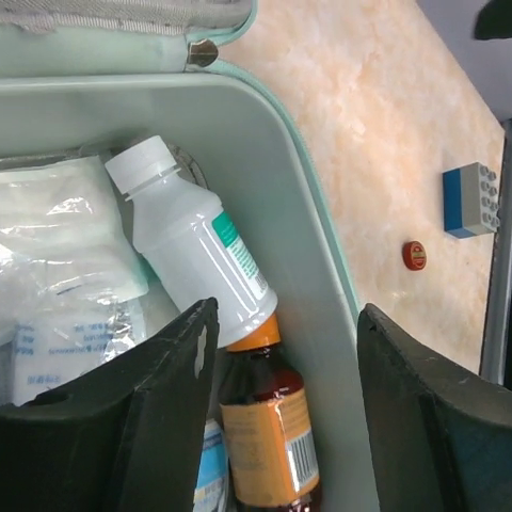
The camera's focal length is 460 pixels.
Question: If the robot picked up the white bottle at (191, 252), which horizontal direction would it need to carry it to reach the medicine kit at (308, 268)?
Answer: Right

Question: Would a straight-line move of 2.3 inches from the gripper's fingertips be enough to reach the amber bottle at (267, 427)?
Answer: No

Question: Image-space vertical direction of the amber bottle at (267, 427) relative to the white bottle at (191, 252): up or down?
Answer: Down

